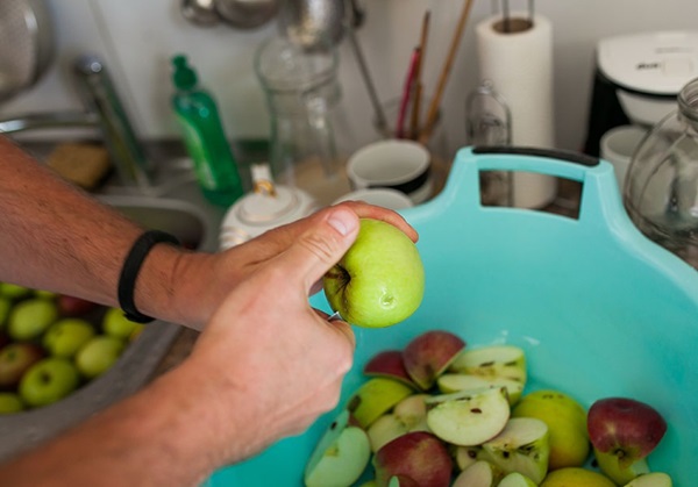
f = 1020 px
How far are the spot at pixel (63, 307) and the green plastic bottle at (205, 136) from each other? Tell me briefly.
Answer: Estimated: 28.0 cm.
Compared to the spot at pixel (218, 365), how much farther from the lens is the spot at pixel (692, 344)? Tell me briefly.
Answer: Roughly 13.0 cm farther from the camera.
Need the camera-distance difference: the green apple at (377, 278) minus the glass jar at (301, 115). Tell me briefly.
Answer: -41.2 cm.
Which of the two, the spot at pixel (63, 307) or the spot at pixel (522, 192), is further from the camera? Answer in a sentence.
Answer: My answer is the spot at pixel (63, 307).
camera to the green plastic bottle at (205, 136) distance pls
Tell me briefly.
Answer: Approximately 123.2 cm.
